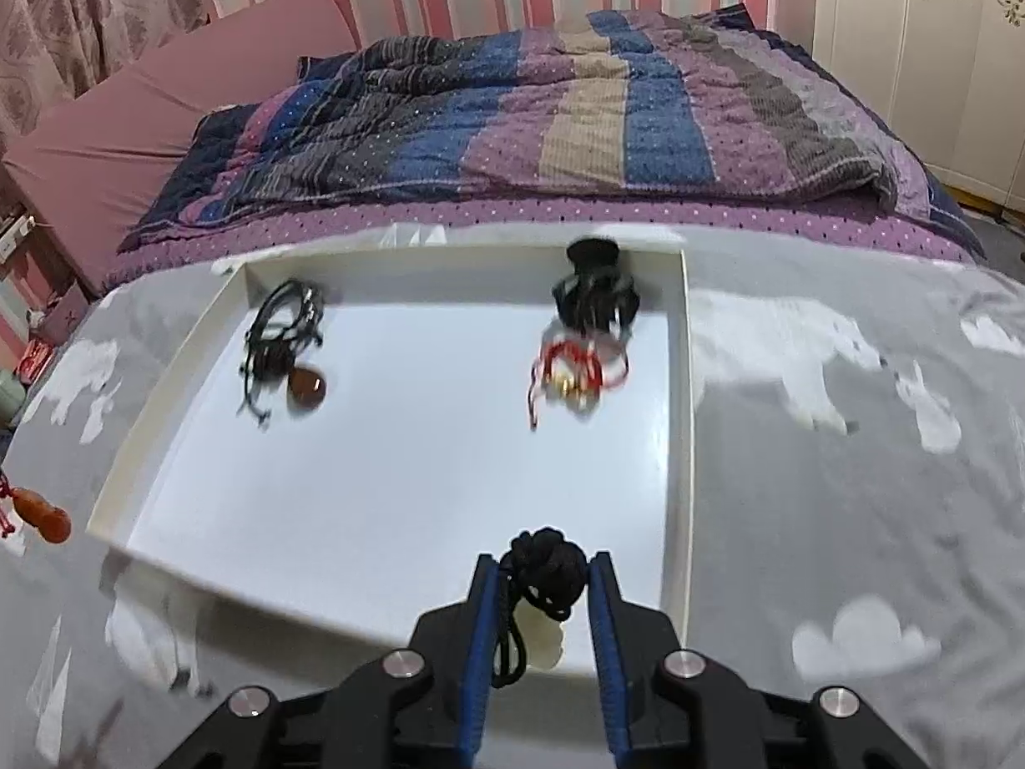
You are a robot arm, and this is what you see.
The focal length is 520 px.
the black hair clip near 596,290 aperture needed: 0.046 m
farther one between the pale pendant near 546,583 and the black hair clip near 596,290: the black hair clip
